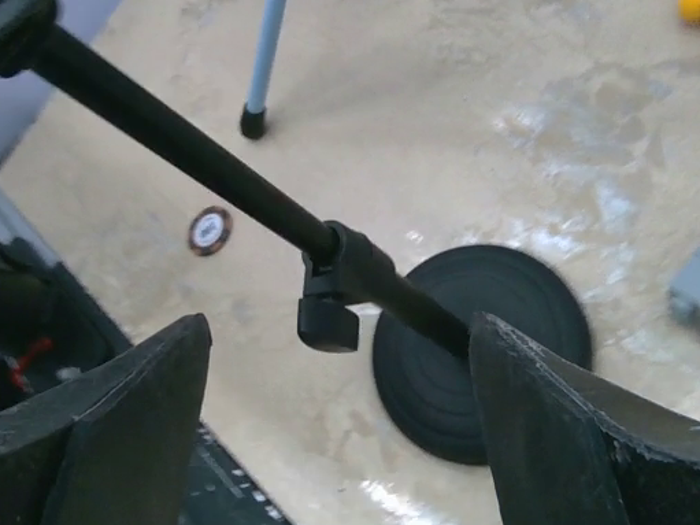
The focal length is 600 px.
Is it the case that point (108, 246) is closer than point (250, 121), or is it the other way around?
point (250, 121)

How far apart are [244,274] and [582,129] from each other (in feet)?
0.77

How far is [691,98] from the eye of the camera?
1.023 ft

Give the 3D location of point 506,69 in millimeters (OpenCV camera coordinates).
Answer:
(98, -121, 372)

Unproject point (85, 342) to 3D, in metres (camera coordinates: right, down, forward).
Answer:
(-0.202, 0.060, 0.449)

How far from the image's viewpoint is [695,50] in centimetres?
32.0

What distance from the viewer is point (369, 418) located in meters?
0.33

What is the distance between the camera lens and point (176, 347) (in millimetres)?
121

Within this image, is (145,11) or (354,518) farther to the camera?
(145,11)

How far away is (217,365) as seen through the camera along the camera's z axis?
0.40 meters

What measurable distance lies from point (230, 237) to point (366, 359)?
0.15 m

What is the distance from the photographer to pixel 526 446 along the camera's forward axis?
0.10 metres

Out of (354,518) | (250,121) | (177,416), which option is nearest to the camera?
(177,416)

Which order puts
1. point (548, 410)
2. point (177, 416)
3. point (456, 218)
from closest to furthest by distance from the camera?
point (548, 410), point (177, 416), point (456, 218)

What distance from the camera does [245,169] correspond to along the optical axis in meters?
0.16

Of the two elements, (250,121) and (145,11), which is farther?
(145,11)

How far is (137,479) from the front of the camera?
101 mm

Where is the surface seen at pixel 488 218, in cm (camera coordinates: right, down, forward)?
(7.9, -2.5, 34.2)

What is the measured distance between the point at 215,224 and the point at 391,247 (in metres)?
0.15

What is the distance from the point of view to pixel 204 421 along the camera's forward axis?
0.38 meters

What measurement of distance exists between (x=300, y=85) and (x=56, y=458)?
0.41 meters

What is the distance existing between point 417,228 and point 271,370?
0.415ft

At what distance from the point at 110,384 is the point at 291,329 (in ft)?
0.92
